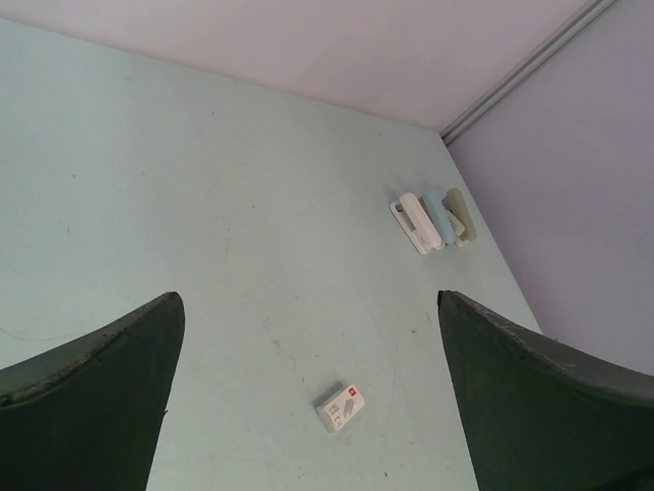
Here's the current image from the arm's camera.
How much further from the camera does the spot at x=492, y=179 appear to be than the spot at x=20, y=271 (m)? approximately 0.612 m
Measure the spot at x=492, y=179 to the spot at x=20, y=271, straight line. In m, please. approximately 0.908 m
How far away from the viewer does the spot at x=641, y=320 sit (m)? approximately 0.792 m
Which one's nearer, the spot at x=257, y=126 or the spot at x=485, y=268? the spot at x=257, y=126
the depth at the spot at x=476, y=336 (m)? approximately 0.116 m
how far away is the spot at x=37, y=137 from the camera in this shot
In m, please. approximately 0.459 m
How far does the spot at x=257, y=126 sit from the spot at x=641, y=320 (m)? approximately 0.750 m
what is distance between the spot at x=476, y=336 and the spot at x=485, y=268
In m, please. approximately 0.799 m
